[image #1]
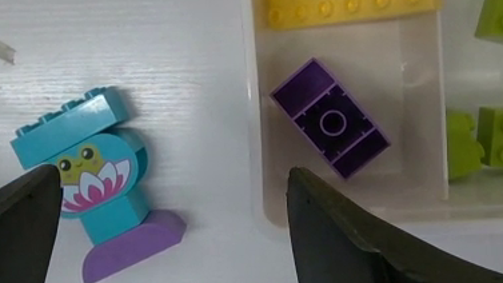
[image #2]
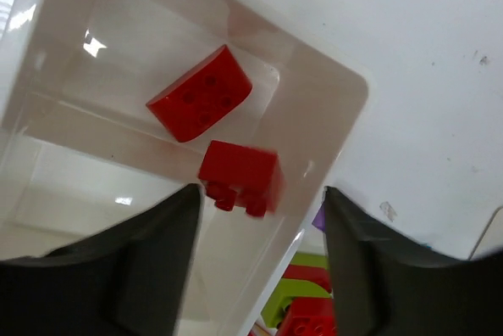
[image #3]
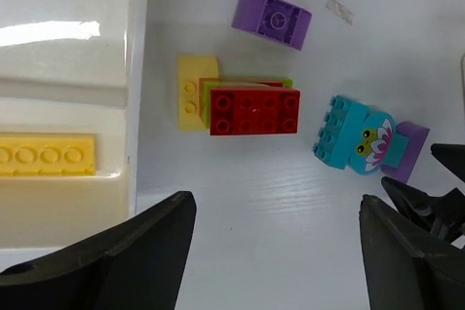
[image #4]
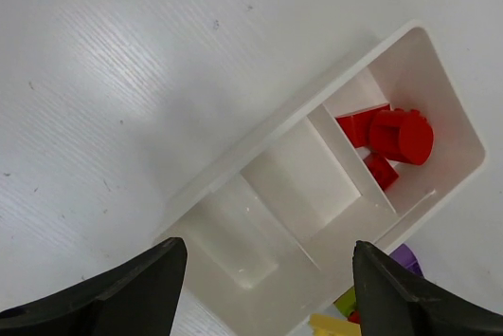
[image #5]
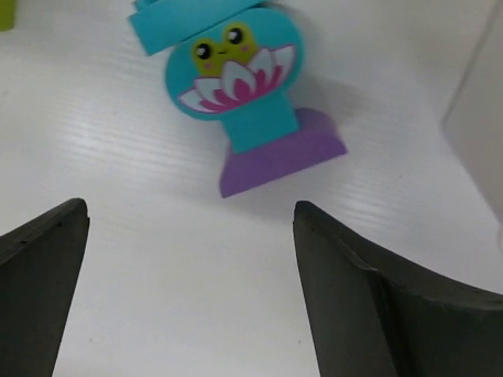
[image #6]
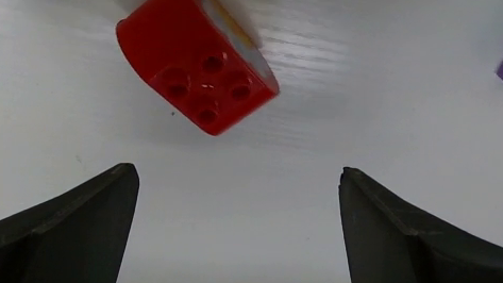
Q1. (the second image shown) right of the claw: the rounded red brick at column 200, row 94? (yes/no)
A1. no

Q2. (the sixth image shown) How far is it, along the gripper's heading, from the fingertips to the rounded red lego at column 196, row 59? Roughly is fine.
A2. 3 centimeters

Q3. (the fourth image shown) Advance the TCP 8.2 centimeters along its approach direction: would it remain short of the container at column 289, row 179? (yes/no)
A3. yes

